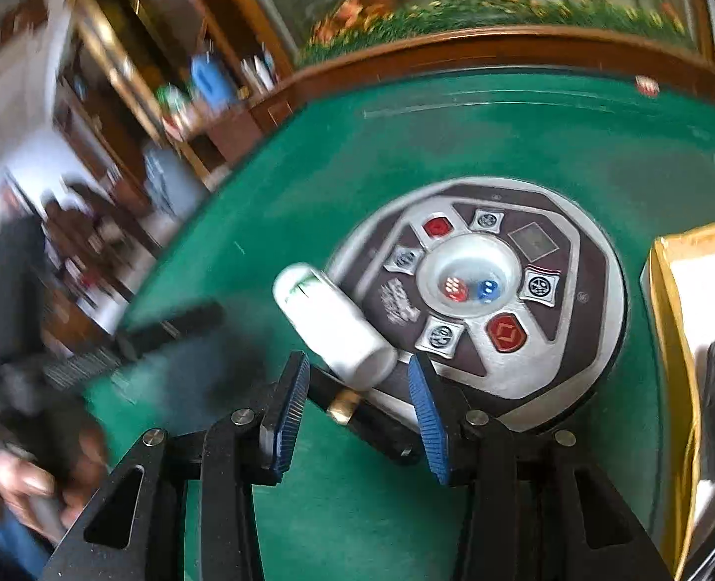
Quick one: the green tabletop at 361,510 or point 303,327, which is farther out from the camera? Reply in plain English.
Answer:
Between point 303,327 and the green tabletop at 361,510, the more distant from the lens is point 303,327.
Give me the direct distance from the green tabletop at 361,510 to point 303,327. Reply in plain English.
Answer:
The green tabletop at 361,510 and point 303,327 sit about 10.0 cm from each other.
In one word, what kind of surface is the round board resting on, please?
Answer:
Table
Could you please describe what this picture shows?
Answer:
A gripper with two dark jaws reaches toward a white cylindrical object and a dark stick-like object beside a round game-like board with dice in its centre.
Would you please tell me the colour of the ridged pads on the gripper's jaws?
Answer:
The ridged pads are blue.
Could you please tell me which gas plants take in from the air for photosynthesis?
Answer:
Carbon dioxide
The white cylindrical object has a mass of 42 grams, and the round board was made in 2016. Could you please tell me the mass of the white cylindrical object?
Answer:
42 grams
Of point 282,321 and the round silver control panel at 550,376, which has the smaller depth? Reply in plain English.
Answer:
Comparing point 282,321 and the round silver control panel at 550,376, the smaller distance from the camera belongs to the round silver control panel at 550,376.
